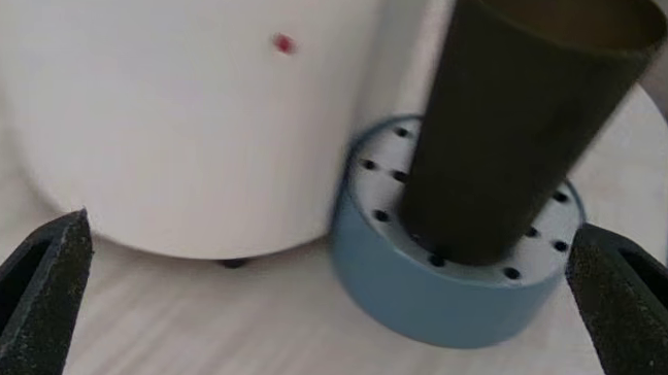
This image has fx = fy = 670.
### Between pixel [20, 369] and the cup located at [516, 109], what's the distance?
Options: 29.5 cm | 20.0 cm | 13.5 cm
20.0 cm

### What's the depth of the tray located at [434, 294] in this frame?
Options: 63.6 cm | 30.8 cm
30.8 cm

### How much distance separates the camera from the cup located at [516, 109]?
Options: 24.9 cm | 35.2 cm | 49.5 cm | 17.7 cm
24.9 cm

### Work out how far pixel [503, 34] is from the camera's viewpoint.
Options: 16.7 cm | 23.7 cm
23.7 cm

### distance from camera to pixel [258, 9]?
Options: 24.3 cm | 14.2 cm
24.3 cm

